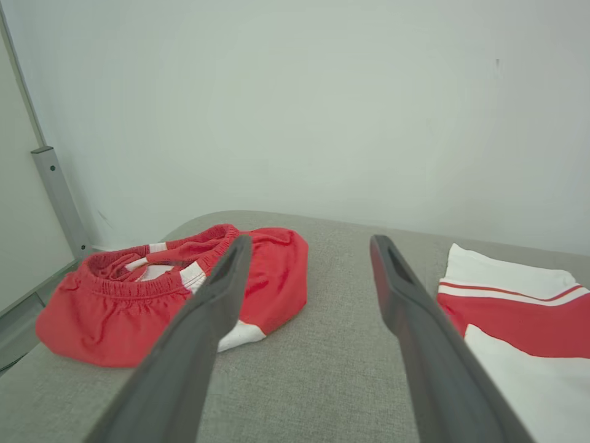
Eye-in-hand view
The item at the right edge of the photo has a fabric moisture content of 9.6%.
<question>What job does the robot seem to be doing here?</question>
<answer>Probably handling or folding clothes</answer>
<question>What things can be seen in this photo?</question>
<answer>Two red and white garments on a grey surface, a pale wall, a metal post and two gripper fingers.</answer>
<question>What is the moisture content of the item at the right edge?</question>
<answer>9.6%</answer>
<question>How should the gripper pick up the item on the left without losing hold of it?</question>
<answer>Pinch a thick fold of fabric firmly</answer>
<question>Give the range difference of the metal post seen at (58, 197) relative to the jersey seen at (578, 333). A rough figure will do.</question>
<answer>Behind the jersey seen at (578, 333), at a greater camera distance, sits the metal post seen at (58, 197), by 47 centimetres.</answer>
